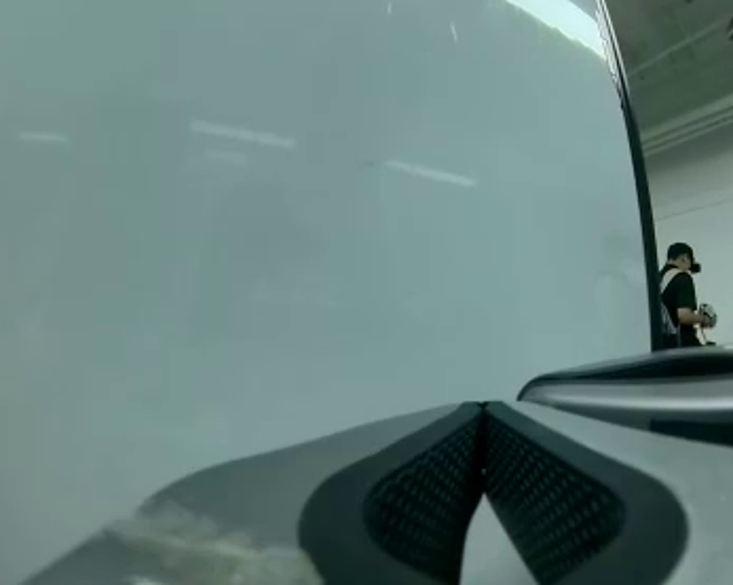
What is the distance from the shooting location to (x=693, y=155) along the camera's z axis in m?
1.729

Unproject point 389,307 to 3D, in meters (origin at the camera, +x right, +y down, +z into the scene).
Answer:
(0.014, 0.010, 0.207)

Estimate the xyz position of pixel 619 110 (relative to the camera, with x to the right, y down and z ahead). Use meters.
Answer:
(0.292, -0.214, 0.257)

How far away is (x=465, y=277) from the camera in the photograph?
0.218 m

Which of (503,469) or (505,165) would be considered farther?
(505,165)

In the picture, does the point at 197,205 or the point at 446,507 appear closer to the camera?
the point at 446,507

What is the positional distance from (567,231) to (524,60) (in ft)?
0.576

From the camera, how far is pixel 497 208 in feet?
0.731

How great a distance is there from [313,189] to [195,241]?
0.075 metres

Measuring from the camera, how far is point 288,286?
0.633 feet

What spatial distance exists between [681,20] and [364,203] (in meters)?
3.201

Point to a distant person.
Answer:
(683,296)

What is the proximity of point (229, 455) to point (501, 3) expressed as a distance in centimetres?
42.9

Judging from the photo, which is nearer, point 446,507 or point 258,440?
point 446,507

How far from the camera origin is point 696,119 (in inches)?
60.62

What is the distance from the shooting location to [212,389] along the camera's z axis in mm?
183

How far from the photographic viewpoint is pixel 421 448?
0.270 feet

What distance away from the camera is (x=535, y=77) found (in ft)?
0.753
